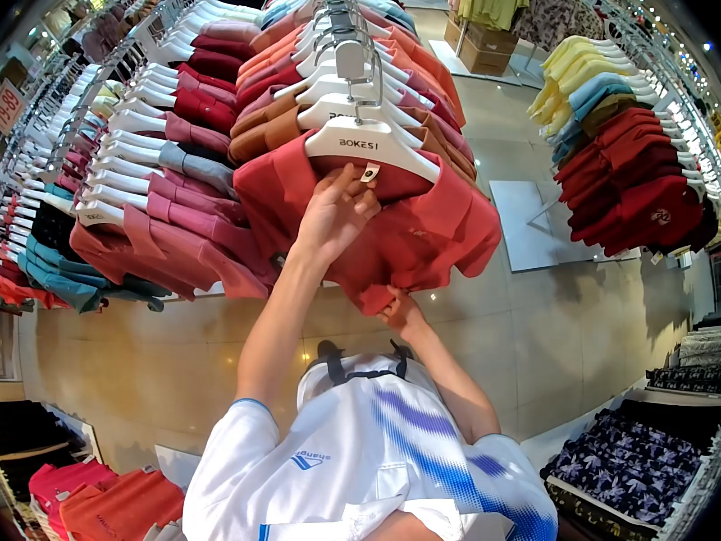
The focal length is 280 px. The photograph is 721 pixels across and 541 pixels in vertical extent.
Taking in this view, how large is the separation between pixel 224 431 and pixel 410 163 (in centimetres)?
36.7

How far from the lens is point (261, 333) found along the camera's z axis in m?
0.35

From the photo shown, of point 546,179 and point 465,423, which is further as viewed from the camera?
point 546,179

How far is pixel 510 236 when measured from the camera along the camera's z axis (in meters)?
1.66

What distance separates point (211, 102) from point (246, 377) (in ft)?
1.53

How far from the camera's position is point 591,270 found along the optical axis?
5.767 feet

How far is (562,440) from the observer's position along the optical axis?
1.31 m

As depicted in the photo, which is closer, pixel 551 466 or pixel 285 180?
pixel 285 180

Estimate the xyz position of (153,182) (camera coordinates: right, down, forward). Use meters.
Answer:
(-0.296, -0.129, 0.301)

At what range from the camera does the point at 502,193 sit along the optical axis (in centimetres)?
174.7

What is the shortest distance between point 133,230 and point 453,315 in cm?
181.0

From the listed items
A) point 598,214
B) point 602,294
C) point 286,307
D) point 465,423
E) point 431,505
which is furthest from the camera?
point 602,294

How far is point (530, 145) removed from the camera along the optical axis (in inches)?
78.59

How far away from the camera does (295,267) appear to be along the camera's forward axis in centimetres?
33.3

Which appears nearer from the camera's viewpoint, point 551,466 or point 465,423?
point 465,423

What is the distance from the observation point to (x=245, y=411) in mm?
291

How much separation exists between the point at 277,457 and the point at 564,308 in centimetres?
210.5

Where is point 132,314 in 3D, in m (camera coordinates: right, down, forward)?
(-1.418, 0.270, 1.279)

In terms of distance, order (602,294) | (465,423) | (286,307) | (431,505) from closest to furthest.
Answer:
(431,505)
(286,307)
(465,423)
(602,294)

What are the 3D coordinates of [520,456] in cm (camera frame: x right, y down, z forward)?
(22.1, 25.2, 26.7)

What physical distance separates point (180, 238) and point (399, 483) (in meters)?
0.40

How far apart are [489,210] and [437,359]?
0.924ft

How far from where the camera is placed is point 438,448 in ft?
0.88
